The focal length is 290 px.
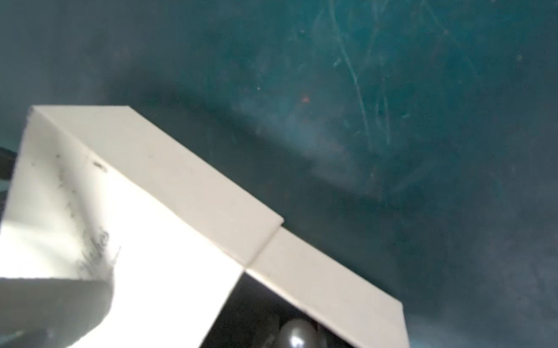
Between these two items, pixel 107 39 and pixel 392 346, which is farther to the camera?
pixel 107 39

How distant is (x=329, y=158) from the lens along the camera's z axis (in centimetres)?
10.2

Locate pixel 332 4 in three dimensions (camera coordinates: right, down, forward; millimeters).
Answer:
(18, -52, 93)

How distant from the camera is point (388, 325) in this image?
0.087m

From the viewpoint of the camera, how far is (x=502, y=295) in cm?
9.4

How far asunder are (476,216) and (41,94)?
0.599 ft

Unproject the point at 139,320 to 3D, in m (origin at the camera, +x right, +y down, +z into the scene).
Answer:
(-0.042, 0.042, 0.089)

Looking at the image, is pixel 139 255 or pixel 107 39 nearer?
pixel 139 255

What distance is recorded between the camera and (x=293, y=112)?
102mm

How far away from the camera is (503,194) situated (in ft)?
0.291

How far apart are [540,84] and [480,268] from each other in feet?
0.185

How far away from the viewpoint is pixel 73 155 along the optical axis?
0.274ft

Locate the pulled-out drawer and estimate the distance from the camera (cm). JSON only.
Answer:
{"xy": [361, 317], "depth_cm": 8.4}

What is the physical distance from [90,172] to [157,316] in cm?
4.4

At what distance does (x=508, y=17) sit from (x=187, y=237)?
0.109 metres

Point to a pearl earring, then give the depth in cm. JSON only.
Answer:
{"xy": [297, 345], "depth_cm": 8.1}

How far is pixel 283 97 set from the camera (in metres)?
0.103

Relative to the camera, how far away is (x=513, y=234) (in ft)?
0.295
